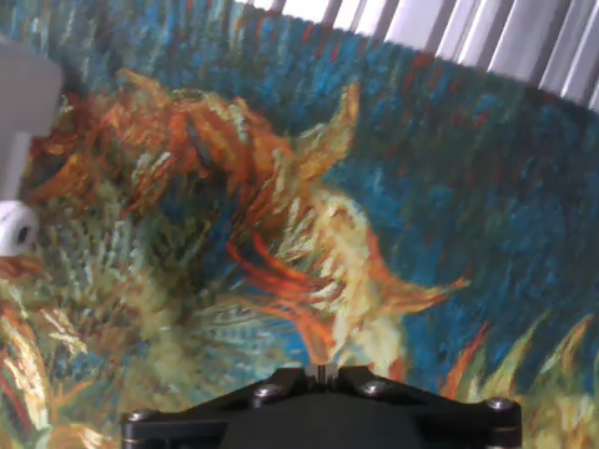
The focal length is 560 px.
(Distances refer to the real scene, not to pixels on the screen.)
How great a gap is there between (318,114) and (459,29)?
0.112m

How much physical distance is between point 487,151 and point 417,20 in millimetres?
102

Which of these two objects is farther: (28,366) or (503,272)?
(28,366)

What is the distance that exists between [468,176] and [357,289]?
10.9 cm

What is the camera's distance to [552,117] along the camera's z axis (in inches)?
14.46

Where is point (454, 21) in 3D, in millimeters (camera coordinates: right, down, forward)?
(107, -140, 383)

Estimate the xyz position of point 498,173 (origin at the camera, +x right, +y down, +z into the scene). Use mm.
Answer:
(135, -34, 375)

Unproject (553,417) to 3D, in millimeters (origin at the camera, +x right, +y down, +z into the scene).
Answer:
(171, 130, 373)

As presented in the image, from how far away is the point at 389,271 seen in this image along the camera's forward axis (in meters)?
0.388

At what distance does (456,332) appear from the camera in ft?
1.251

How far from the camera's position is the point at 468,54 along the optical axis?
376 mm

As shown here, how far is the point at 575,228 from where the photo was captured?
36.7cm

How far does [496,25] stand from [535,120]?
0.070 m

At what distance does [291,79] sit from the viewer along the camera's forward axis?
1.315 feet

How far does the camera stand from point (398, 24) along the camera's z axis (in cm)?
38.7

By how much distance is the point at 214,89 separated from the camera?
415mm

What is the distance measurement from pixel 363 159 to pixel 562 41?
15.2 cm

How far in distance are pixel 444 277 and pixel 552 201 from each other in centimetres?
8.8

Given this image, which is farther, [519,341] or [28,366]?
[28,366]

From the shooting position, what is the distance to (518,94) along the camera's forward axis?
37.1cm
